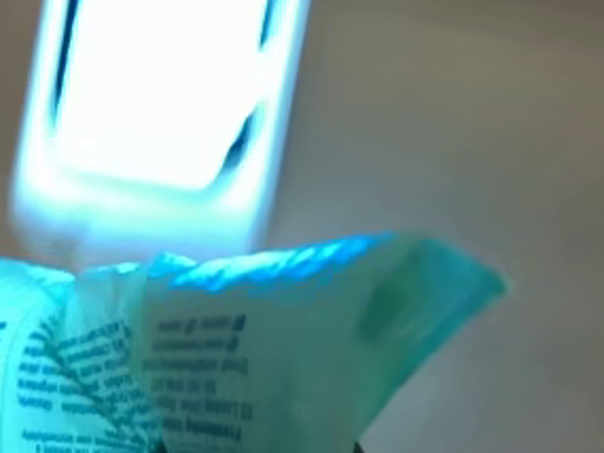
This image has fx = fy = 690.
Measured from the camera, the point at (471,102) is 12.2 in away.
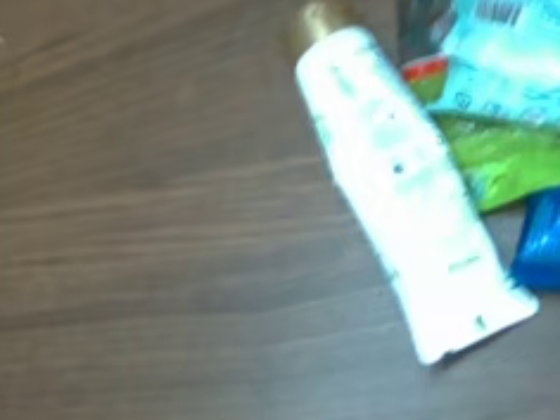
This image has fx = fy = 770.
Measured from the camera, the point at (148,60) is 20.5 in away.
